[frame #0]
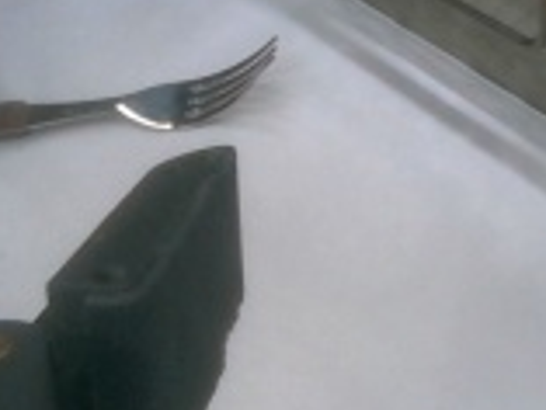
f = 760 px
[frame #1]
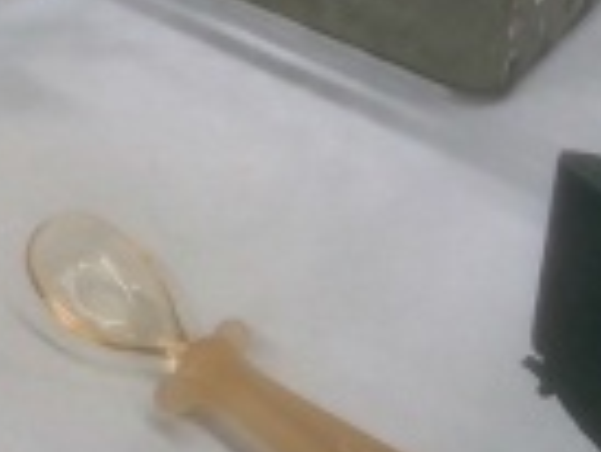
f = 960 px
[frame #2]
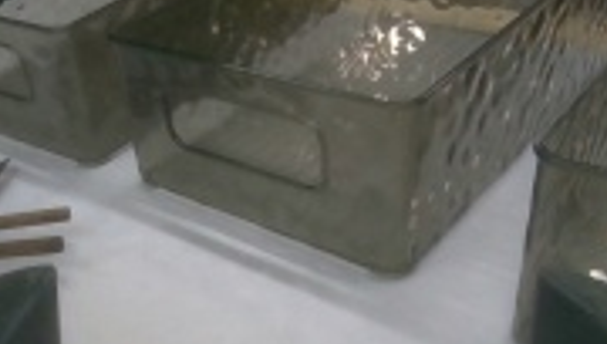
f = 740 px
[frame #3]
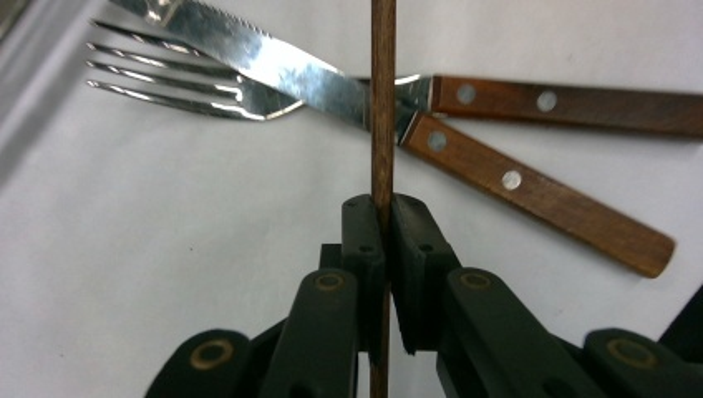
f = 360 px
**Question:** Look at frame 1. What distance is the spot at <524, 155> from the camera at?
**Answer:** Estimated at 27.5 centimetres.

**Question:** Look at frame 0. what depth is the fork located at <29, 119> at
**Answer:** I'd say 30.4 centimetres.

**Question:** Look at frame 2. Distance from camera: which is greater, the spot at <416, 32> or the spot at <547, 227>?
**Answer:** The spot at <416, 32> is further.

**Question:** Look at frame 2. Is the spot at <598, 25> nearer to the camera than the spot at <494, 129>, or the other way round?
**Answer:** I'd say the spot at <494, 129>.

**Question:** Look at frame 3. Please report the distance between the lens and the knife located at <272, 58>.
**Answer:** 11.9 centimetres.

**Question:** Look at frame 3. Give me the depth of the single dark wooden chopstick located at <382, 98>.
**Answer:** The depth is 8.4 centimetres.

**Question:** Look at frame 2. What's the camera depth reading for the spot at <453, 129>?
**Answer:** The camera is 28.9 centimetres from the spot at <453, 129>.

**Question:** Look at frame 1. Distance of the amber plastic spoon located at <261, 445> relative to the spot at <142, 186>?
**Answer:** ~8.9 centimetres

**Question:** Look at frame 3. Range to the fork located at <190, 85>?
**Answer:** That's 12.3 centimetres.

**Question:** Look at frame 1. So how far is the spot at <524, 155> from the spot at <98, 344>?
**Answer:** approx 12.8 centimetres

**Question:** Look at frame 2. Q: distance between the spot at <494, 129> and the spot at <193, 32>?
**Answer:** They're about 15.2 centimetres apart.

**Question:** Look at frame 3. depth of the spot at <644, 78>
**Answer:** About 12.8 centimetres from the camera.

